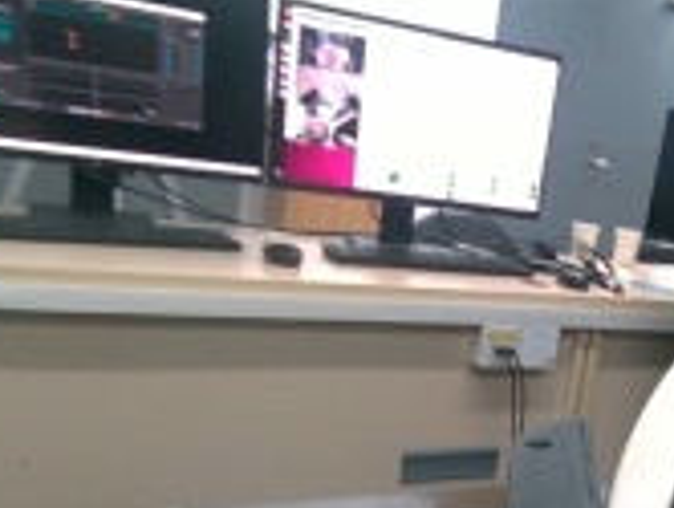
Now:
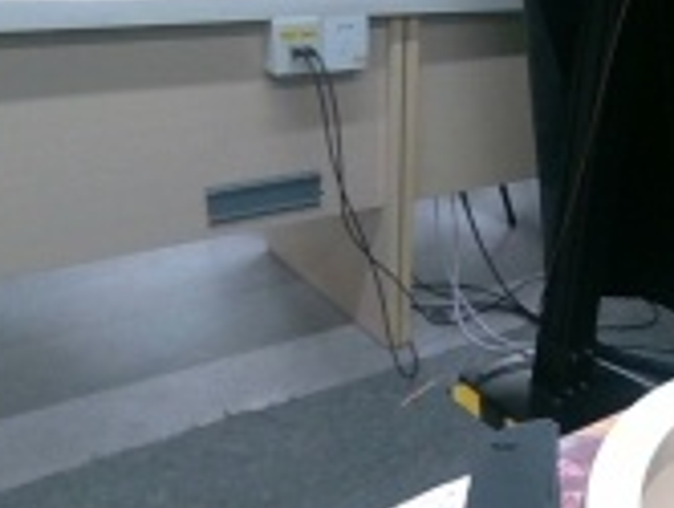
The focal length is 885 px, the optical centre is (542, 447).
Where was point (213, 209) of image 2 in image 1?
[405, 469]
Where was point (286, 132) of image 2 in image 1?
[477, 412]
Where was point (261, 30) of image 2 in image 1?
[473, 332]
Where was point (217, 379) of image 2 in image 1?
out of view
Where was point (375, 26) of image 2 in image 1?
[565, 336]
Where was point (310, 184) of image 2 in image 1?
[490, 457]
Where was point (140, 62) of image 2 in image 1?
[374, 349]
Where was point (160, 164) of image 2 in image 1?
[371, 428]
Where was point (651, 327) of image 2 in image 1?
out of view
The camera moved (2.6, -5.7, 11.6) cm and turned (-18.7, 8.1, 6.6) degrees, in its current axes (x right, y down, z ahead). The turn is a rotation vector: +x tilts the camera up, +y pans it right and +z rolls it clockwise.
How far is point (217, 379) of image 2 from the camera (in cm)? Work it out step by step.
In image 1: out of view, so can't triangulate
Depth ≈ 170.4 cm
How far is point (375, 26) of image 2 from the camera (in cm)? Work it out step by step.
In image 1: (565, 336)
Lens distortion: small
Without the rotation = (565, 336) rotated by (18.7, -8.1, -6.6) degrees = (402, 22)
Disparity in x = 402 - 375 = 27 px
Pixels from centre = 402 - 542 = -140 px
Depth = (focal length * move right - pixels from centre * move ahead) / disparity = (885 * 2.6 - (-140) * 11.6) / 27 = (2301 - (-1624)) / 27 = 3925 / 27 = 145.4 cm
